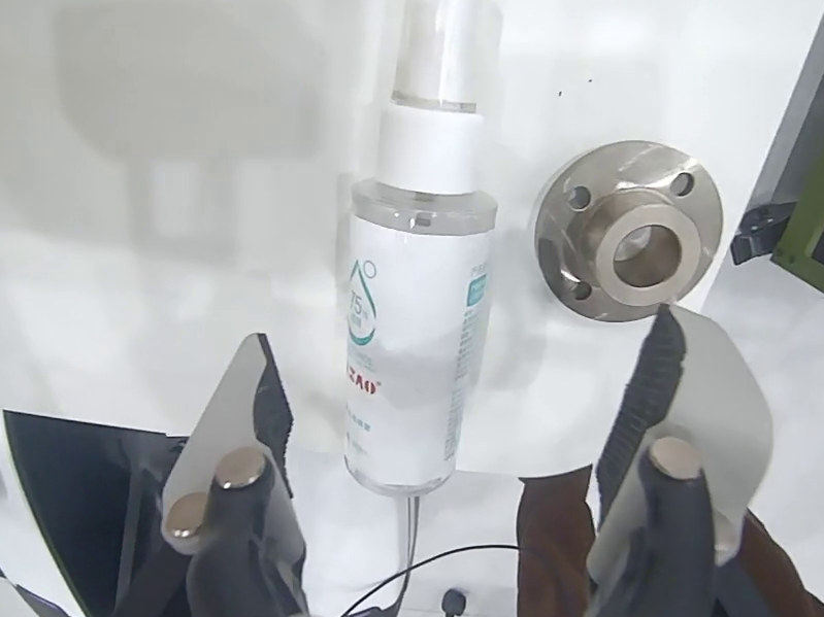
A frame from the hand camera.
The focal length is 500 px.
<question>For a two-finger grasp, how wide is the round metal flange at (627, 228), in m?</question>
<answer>approx. 0.057 metres</answer>
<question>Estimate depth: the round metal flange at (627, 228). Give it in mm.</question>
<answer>approx. 130 millimetres</answer>
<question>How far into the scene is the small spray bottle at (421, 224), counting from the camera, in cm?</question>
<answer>approx. 12.1 centimetres</answer>
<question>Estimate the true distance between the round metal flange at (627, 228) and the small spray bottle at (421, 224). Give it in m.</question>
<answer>approx. 0.055 metres</answer>
